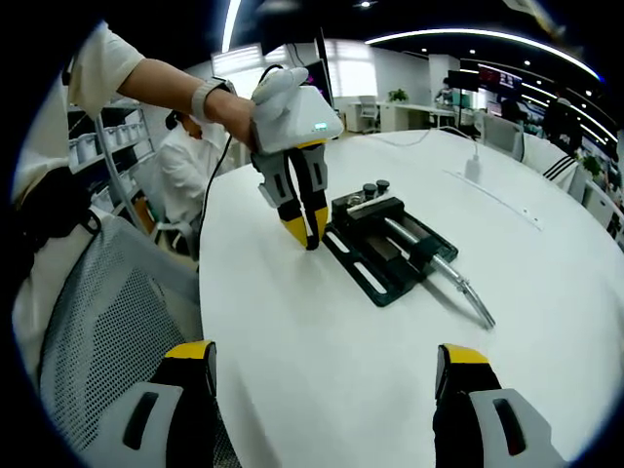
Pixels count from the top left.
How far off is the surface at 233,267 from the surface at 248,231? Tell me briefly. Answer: ~8.2 centimetres
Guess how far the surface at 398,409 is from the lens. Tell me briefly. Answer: 11.9 centimetres or so.
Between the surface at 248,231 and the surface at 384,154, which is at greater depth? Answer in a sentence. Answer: That would be the surface at 384,154.
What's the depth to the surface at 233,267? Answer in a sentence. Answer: That's 26.6 centimetres.
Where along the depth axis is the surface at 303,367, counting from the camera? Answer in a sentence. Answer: The surface at 303,367 sits about 16.0 centimetres away.
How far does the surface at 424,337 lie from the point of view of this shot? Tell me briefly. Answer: Approximately 16.3 centimetres.
